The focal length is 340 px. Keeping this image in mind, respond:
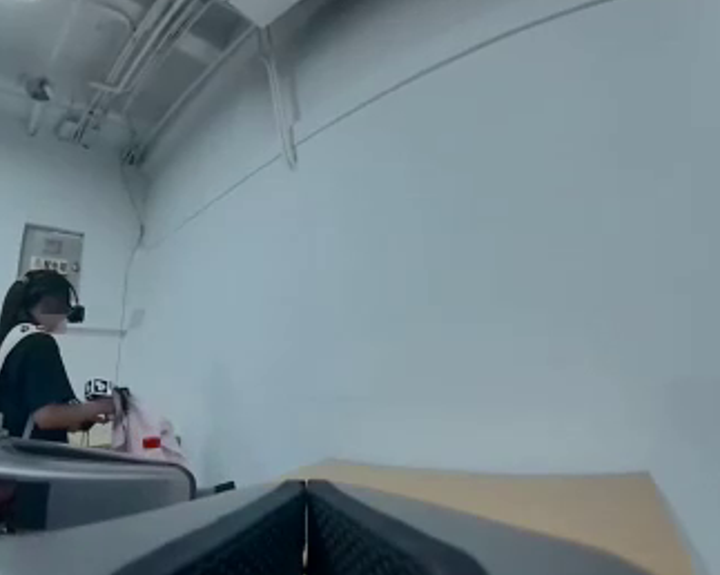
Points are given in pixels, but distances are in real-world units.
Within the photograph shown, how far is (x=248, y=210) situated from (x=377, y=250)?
80.5 centimetres

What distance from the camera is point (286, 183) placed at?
59.43 inches

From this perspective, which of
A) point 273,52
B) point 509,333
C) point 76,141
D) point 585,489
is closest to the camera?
point 585,489

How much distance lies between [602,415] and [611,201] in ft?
1.812

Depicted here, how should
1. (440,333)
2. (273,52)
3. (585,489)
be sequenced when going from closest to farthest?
(585,489) < (440,333) < (273,52)

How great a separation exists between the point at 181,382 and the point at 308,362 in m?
1.031

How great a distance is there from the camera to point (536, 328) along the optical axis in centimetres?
89.1

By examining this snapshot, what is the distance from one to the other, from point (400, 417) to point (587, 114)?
108.7cm

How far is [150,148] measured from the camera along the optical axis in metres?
2.362

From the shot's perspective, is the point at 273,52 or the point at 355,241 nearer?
the point at 355,241

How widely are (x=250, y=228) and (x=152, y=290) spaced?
1116 mm

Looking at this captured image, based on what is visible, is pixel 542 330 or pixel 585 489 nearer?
pixel 585 489

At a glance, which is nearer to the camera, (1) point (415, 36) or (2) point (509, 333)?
(2) point (509, 333)

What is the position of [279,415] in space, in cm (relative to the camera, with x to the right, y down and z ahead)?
(-33.0, 54.5, 133.6)

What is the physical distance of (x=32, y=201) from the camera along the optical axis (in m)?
1.703

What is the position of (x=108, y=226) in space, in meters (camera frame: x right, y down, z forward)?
(-1.954, -0.516, 2.190)

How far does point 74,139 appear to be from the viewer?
1964 millimetres

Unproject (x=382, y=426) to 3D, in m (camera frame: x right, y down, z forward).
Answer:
(0.083, 0.466, 1.085)

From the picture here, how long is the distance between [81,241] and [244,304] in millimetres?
1628

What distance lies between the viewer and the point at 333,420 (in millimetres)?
1191

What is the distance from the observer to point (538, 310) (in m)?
0.895

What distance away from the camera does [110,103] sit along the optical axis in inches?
72.55

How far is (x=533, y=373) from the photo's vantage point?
0.872 metres
